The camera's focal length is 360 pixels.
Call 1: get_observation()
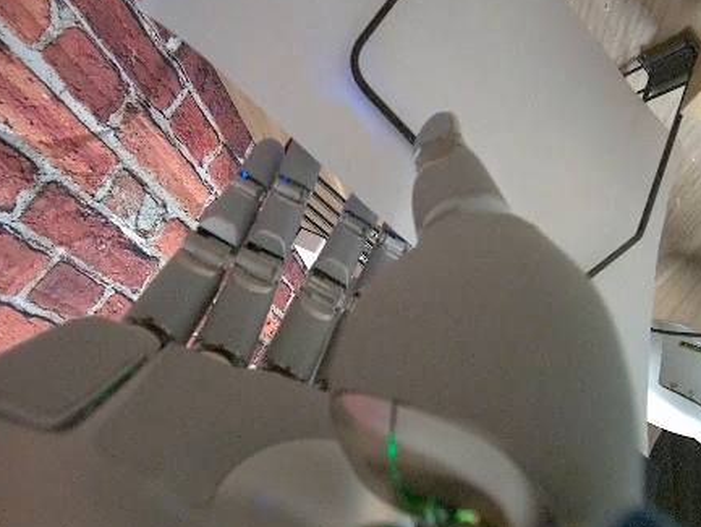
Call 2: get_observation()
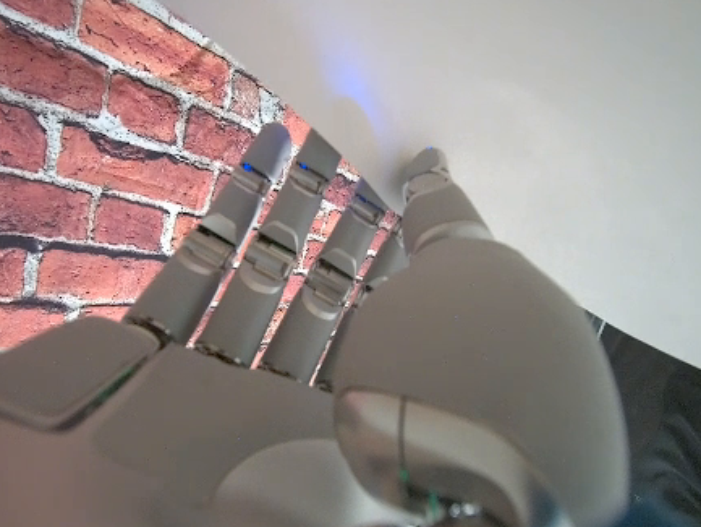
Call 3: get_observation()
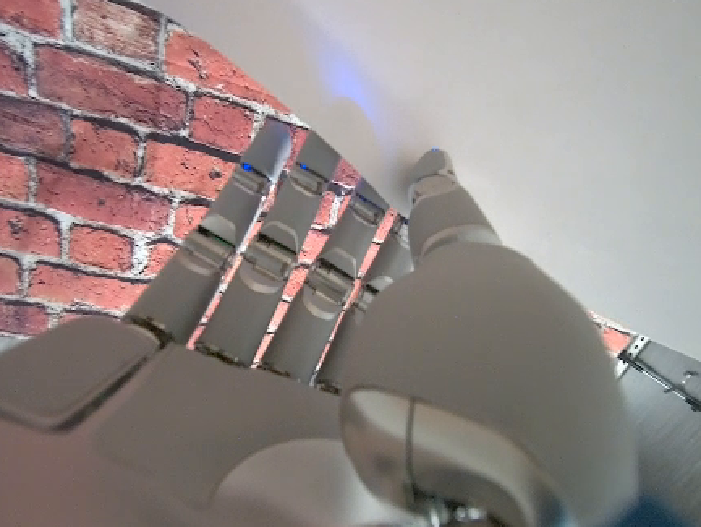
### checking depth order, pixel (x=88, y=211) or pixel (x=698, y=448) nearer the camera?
pixel (x=88, y=211)

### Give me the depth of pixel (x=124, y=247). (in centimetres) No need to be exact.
~53 cm

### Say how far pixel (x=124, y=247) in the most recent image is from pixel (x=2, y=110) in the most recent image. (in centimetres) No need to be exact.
~20 cm

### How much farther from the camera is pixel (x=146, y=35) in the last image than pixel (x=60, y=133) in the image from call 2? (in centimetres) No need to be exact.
6 cm

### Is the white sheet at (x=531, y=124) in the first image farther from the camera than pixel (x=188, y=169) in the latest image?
no

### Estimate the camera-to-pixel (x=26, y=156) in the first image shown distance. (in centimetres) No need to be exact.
~38 cm

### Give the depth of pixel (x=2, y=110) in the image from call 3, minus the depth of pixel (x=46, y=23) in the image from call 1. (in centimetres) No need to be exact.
7 cm

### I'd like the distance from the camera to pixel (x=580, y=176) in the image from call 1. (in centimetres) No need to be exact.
~21 cm

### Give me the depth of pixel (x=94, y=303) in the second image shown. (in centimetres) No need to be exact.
~46 cm

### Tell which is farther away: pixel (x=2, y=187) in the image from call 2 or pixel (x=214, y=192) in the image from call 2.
pixel (x=214, y=192) in the image from call 2

